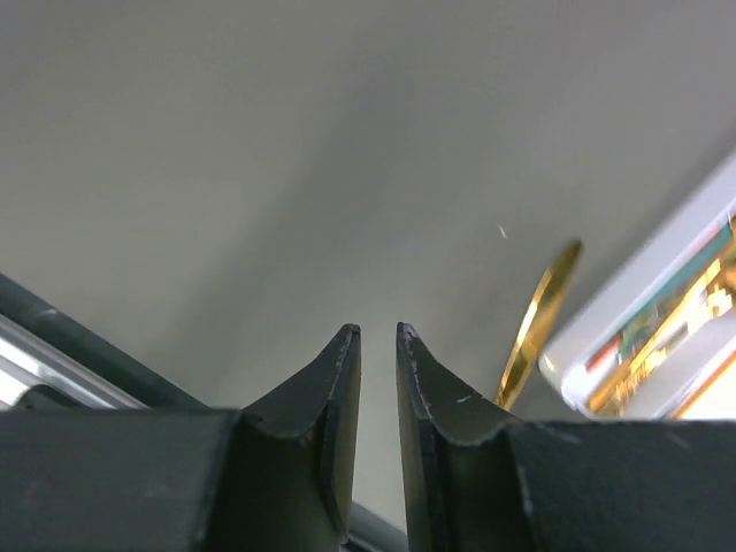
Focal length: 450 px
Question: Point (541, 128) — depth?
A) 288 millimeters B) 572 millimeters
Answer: A

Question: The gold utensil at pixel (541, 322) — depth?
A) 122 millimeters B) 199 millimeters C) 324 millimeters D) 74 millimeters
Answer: C

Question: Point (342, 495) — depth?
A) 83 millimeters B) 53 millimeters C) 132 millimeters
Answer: A

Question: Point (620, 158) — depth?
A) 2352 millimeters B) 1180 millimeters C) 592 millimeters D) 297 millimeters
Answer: D

